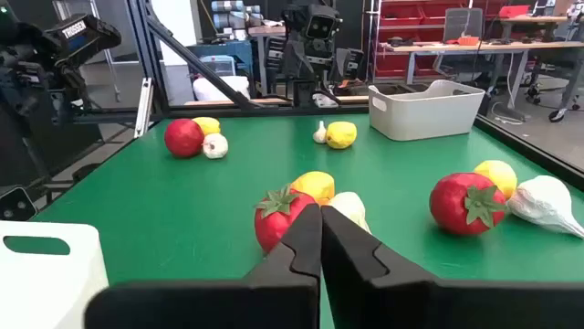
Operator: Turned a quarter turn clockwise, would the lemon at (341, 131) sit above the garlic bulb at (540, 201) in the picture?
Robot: Yes.
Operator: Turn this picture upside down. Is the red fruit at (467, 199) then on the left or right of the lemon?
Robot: Left.
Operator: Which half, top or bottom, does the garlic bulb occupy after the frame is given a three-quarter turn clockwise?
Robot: Top.
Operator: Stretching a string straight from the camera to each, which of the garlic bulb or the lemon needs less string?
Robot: The garlic bulb.
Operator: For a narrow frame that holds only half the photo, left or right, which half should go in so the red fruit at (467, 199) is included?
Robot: Right.
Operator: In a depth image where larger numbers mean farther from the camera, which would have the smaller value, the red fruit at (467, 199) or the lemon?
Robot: The red fruit.
